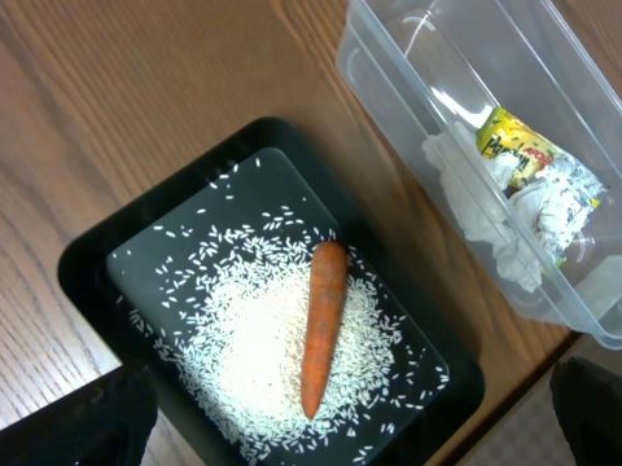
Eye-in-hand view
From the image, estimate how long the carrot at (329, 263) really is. Around 12.6cm
